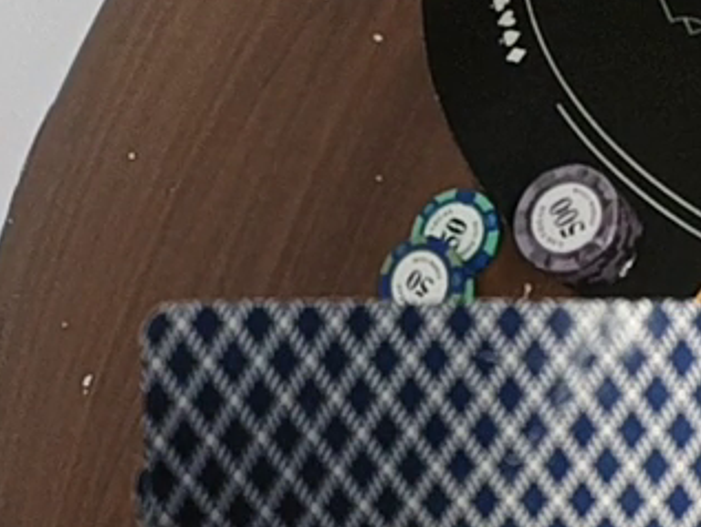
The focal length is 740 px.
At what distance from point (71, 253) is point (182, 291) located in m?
0.121

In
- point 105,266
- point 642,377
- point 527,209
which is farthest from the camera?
point 105,266

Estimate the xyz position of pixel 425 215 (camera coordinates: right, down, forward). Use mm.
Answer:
(32, -20, 315)

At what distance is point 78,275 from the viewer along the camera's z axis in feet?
1.492

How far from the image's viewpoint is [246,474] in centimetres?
5.9

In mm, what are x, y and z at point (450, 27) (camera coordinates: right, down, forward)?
(43, -112, 339)

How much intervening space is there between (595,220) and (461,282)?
0.063 m

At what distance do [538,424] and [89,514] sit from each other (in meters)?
0.401

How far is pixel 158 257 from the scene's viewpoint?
412mm

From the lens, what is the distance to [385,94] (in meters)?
0.351

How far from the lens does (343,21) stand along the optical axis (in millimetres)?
383

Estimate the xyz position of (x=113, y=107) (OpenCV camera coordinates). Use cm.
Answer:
(-16.2, -10.6, 48.5)

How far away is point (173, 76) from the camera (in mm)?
455

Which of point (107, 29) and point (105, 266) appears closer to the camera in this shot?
point (105, 266)

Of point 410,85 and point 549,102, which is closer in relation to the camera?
point 549,102

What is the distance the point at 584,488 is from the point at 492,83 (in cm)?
28.3

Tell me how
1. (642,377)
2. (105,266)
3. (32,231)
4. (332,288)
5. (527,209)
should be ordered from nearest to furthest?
(642,377), (527,209), (332,288), (105,266), (32,231)

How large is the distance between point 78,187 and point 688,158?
38.3 cm

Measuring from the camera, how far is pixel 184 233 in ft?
1.325

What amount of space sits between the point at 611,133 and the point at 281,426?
0.828 ft

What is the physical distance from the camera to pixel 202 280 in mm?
386

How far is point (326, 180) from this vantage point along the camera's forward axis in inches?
14.02

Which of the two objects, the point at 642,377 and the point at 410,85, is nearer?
the point at 642,377
